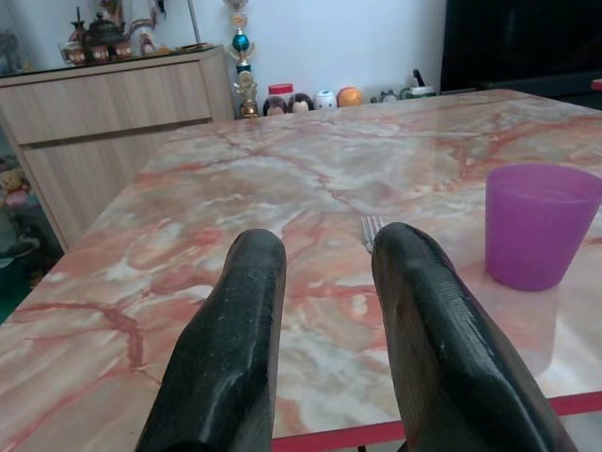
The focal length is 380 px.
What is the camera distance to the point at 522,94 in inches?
35.47

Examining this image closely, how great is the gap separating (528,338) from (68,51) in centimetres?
121.1

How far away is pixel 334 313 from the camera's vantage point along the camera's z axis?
29.4 centimetres

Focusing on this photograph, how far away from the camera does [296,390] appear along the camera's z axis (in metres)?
0.236

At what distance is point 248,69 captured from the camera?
5.009ft

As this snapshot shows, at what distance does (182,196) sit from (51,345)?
28.8 centimetres

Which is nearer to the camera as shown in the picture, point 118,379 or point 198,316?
point 198,316

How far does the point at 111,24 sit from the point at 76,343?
42.61 inches

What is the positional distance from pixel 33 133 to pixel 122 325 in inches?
39.85

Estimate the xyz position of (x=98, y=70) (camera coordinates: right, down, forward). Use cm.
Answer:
(-53.4, -40.9, 98.8)

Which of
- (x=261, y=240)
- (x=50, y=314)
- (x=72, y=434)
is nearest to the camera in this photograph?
(x=261, y=240)

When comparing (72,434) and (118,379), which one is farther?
(118,379)

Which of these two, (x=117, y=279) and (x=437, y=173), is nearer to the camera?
(x=117, y=279)

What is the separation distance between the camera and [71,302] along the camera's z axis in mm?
346

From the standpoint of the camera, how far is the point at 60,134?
3.477 ft

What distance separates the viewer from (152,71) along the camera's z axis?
1.003 meters

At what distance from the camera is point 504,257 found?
0.286m

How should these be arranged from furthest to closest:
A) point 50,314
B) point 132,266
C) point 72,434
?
point 132,266 > point 50,314 > point 72,434

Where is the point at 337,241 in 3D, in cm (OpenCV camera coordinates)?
(3.3, 1.4, 38.8)

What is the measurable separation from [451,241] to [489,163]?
0.231m

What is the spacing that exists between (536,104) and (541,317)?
0.720 m

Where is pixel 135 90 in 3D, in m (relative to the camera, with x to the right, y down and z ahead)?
(-0.451, -0.367, 1.023)

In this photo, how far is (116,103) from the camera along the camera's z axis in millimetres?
1034
